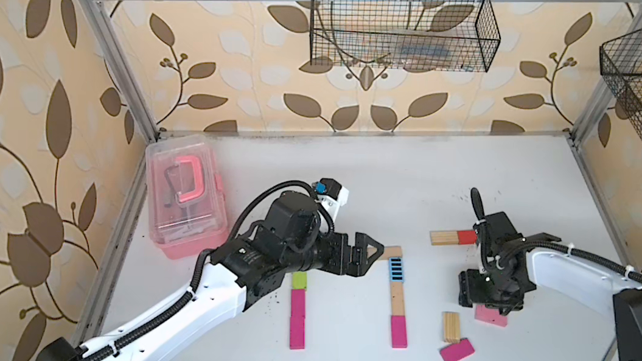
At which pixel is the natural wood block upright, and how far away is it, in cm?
(397, 288), 93.5 cm
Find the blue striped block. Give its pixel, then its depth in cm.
(397, 268), 95.6 cm
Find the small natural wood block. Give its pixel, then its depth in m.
(450, 319), 0.886 m
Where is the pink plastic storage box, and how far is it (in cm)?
(187, 210), 96.9 cm
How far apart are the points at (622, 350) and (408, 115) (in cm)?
82.3
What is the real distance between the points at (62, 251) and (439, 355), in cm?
76.5
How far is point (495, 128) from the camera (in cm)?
125.7
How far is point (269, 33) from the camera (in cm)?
102.1
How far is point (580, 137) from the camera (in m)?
1.238
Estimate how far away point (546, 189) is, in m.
1.112
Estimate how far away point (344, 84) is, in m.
1.141
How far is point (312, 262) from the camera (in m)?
0.674
